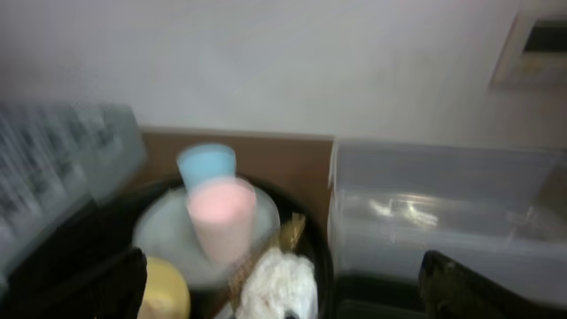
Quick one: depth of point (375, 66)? 0.573 meters.
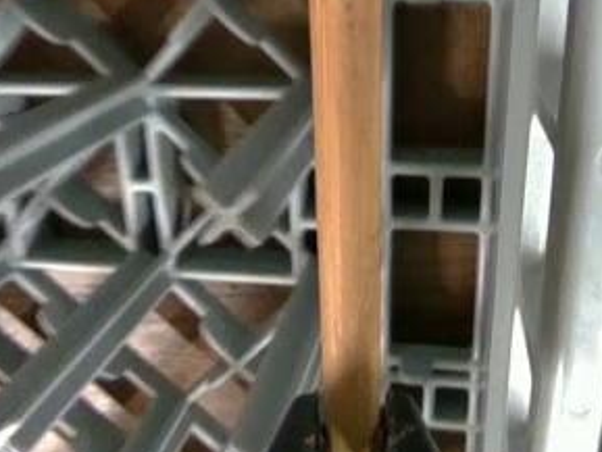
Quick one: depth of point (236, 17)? 0.175 meters.
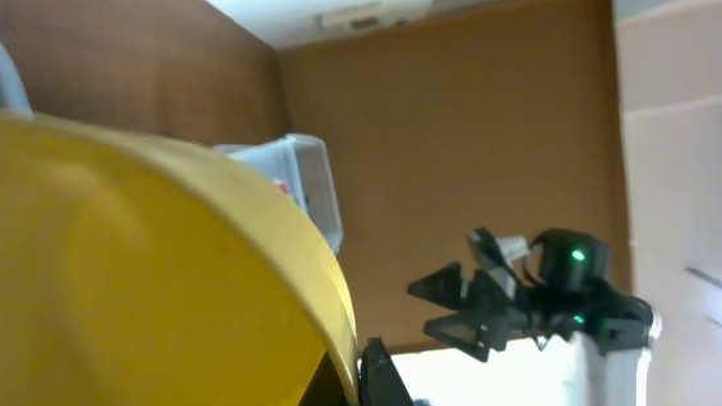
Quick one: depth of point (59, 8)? 0.306 meters.
